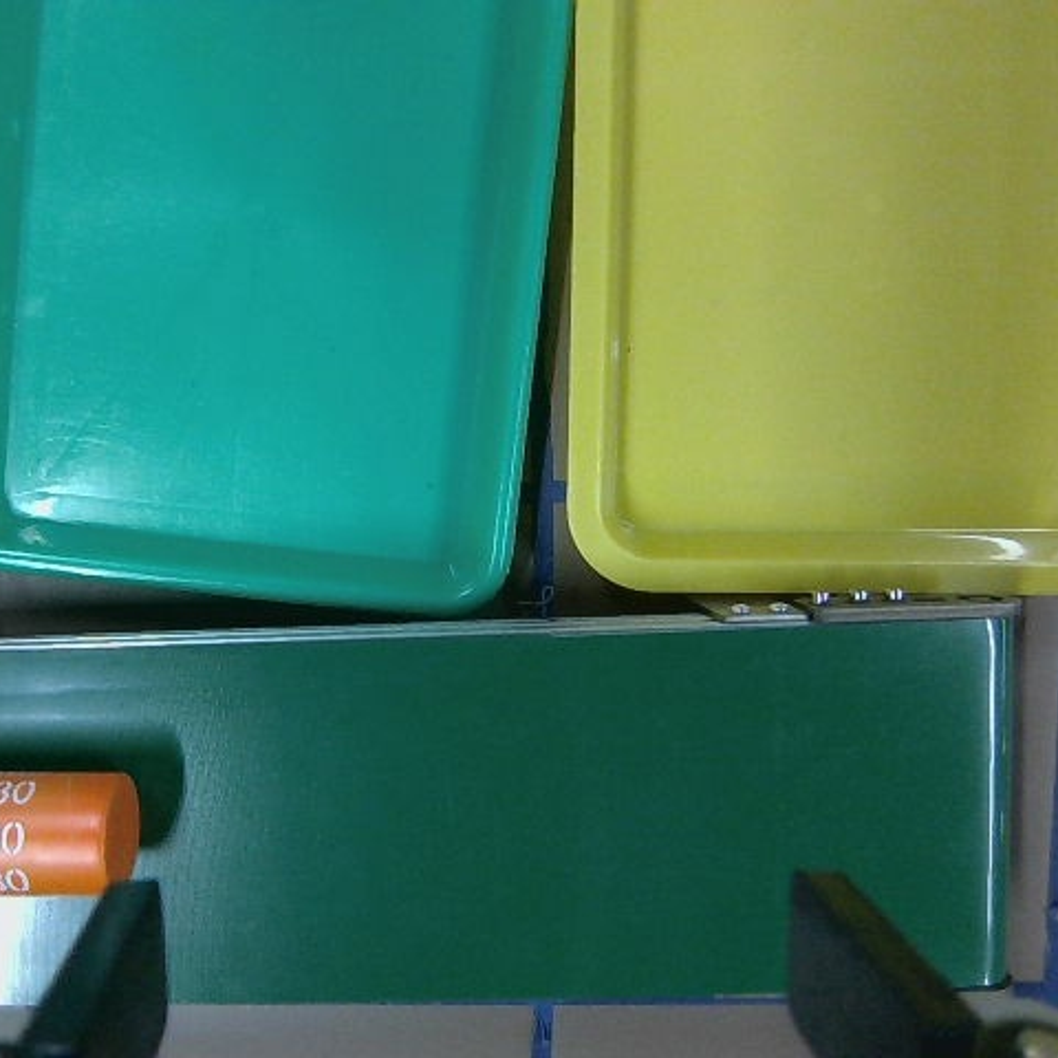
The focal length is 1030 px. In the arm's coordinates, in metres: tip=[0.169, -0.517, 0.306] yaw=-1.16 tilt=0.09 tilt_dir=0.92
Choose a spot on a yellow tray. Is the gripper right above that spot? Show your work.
Yellow tray: pixel (832, 351)
Spot straight below the gripper: (452, 655)
Gap right in the picture ≈ 0.168 m
Gap up in the picture ≈ 0.121 m
Picture right, in the arm's axes = (cos(yaw), sin(yaw)) = (cos(-1.16), sin(-1.16)) = (0.399, -0.917)
Picture up, in the arm's axes = (-sin(yaw), cos(yaw)) = (0.917, 0.399)
Move = gap right × picture right + gap up × picture up = 0.168 × (0.399, -0.917) + 0.121 × (0.917, 0.399) = (0.178, -0.106) m
New position = tip + move = (0.169, -0.517) + (0.178, -0.106) = (0.347, -0.623) m
Distance to move = √(0.178² + (-0.106)²) = 0.207 m
Lined up (within 0.02 m)? 0.207 ≥ 0.02, so no
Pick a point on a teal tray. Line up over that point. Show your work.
Teal tray: pixel (247, 221)
Spot straight below the gripper: (452, 655)
Gap right in the picture ≈ -0.086 m
Gap up in the picture ≈ 0.185 m
Picture right, in the arm's axes = (cos(yaw), sin(yaw)) = (cos(-1.16), sin(-1.16)) = (0.399, -0.917)
Picture up, in the arm's axes = (-sin(yaw), cos(yaw)) = (0.917, 0.399)
Move = gap right × picture right + gap up × picture up = -0.086 × (0.399, -0.917) + 0.185 × (0.917, 0.399) = (0.135, 0.153) m
New position = tip + move = (0.169, -0.517) + (0.135, 0.153) = (0.304, -0.364) m
Distance to move = √(0.135² + 0.153²) = 0.204 m
Lined up already (within 0.02 m)? 0.204 ≥ 0.02, so no
